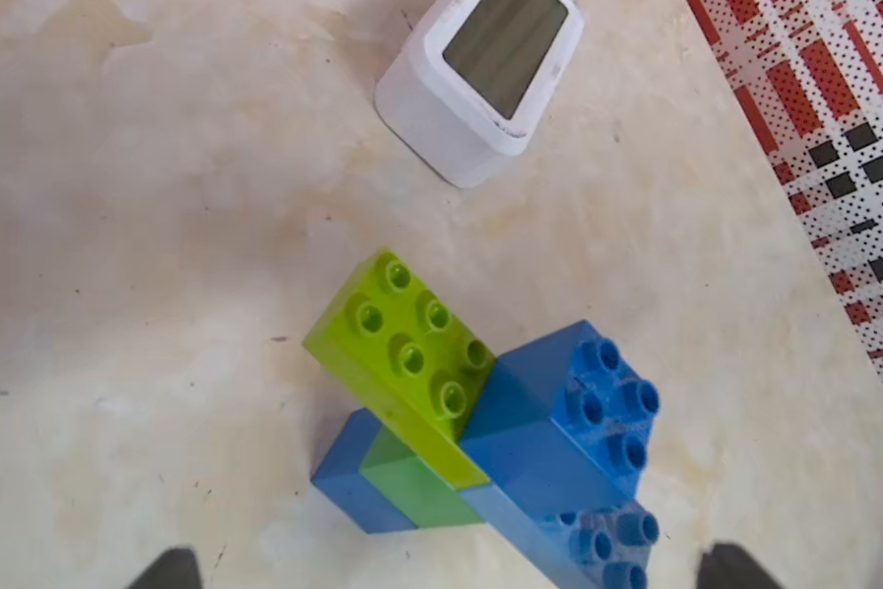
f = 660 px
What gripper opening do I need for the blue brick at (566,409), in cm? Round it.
5 cm.
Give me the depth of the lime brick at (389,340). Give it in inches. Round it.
7 in.
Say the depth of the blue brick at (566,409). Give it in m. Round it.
0.16 m.
